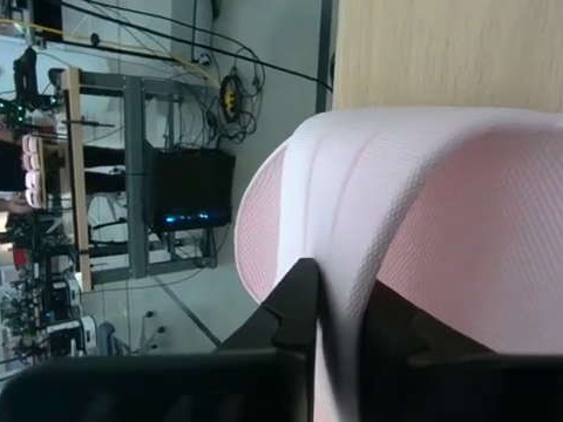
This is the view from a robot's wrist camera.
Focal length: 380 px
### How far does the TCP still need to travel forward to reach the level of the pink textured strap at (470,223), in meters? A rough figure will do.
About 0.02 m along the axis.

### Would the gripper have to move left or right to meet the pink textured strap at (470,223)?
For the pink textured strap at (470,223), it's right.

